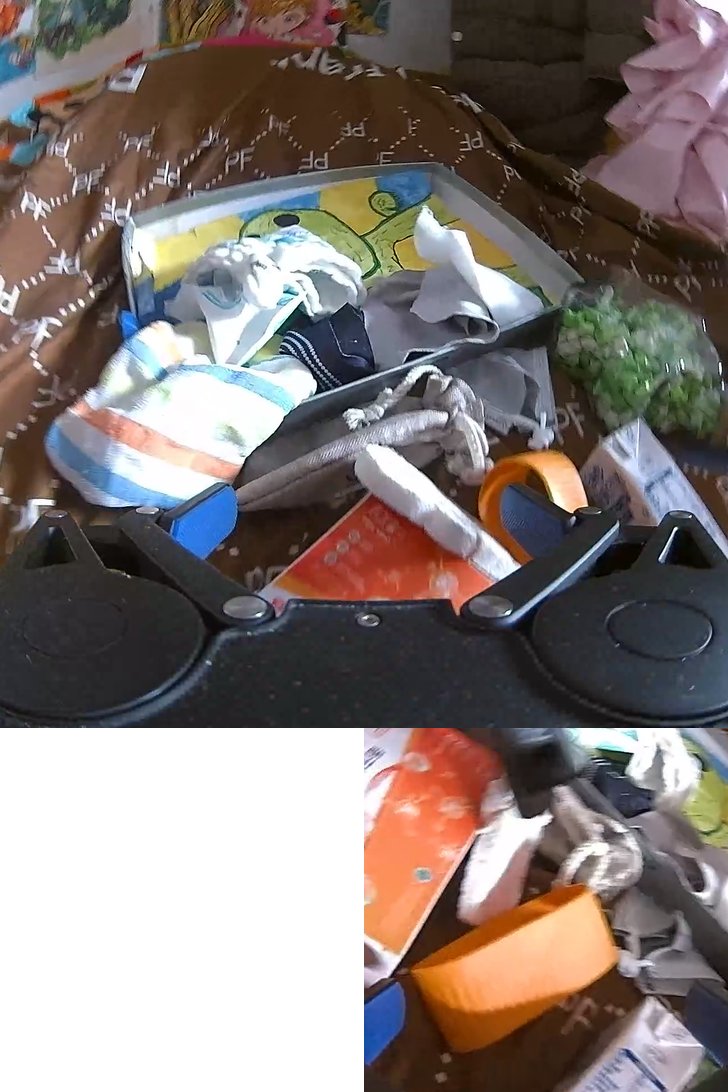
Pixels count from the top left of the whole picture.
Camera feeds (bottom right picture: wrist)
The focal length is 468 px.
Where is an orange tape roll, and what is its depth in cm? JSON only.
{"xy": [515, 970], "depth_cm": 18.6}
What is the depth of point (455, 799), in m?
0.204
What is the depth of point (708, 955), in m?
0.300
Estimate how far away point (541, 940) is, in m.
0.193
